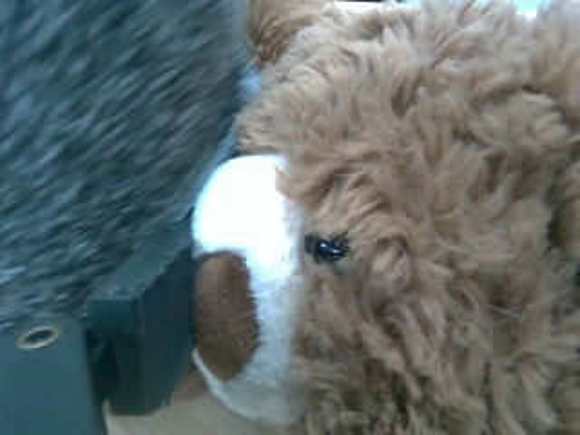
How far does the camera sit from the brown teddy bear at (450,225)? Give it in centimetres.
~7 centimetres

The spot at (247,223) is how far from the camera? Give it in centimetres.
~8 centimetres

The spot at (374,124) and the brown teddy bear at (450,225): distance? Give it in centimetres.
~2 centimetres

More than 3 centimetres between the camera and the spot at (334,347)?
Yes

